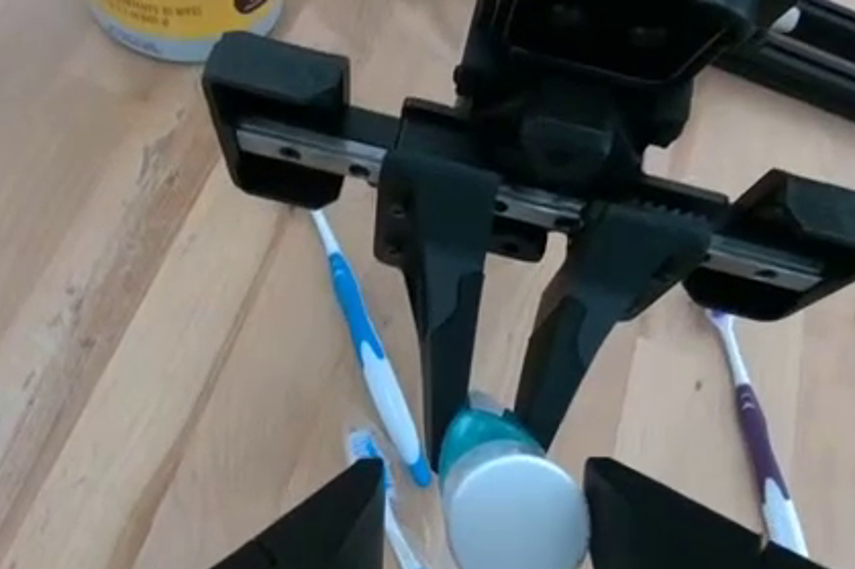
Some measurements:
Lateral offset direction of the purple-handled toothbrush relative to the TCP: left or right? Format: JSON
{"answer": "right"}
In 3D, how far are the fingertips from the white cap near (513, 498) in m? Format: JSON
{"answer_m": 0.011}
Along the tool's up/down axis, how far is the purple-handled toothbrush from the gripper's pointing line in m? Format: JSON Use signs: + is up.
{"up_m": -0.114}
